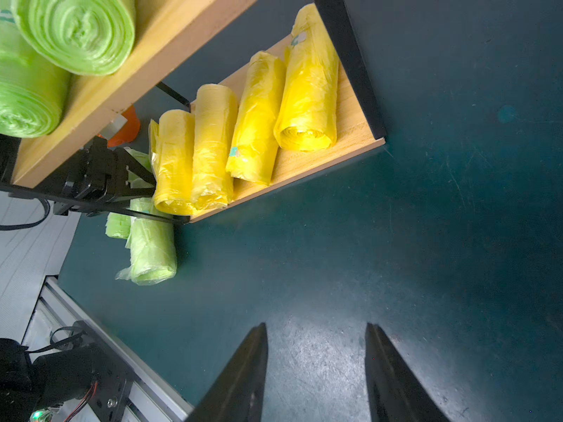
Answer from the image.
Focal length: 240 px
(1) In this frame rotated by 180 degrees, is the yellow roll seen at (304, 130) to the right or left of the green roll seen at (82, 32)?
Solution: Left
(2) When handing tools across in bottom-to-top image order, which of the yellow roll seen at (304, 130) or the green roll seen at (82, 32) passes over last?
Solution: The green roll
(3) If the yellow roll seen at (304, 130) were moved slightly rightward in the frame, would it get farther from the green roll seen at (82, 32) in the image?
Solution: Yes
